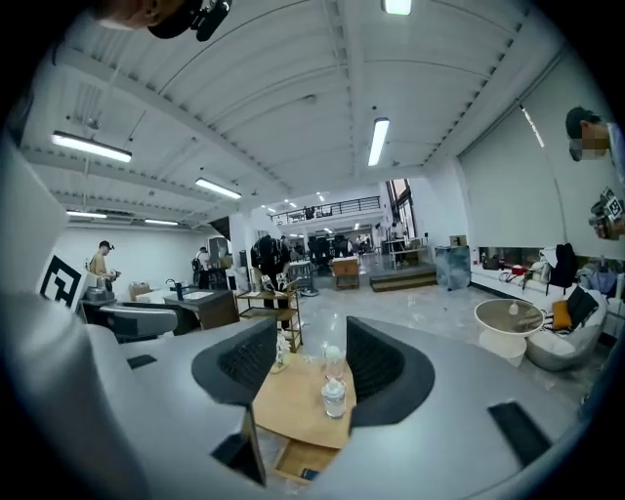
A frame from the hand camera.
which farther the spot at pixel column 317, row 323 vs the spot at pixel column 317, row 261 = spot at pixel column 317, row 261
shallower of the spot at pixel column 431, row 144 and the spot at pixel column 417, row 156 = spot at pixel column 431, row 144
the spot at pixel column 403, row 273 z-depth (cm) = 302
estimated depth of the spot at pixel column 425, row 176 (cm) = 297
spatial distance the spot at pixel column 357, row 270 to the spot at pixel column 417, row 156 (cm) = 296
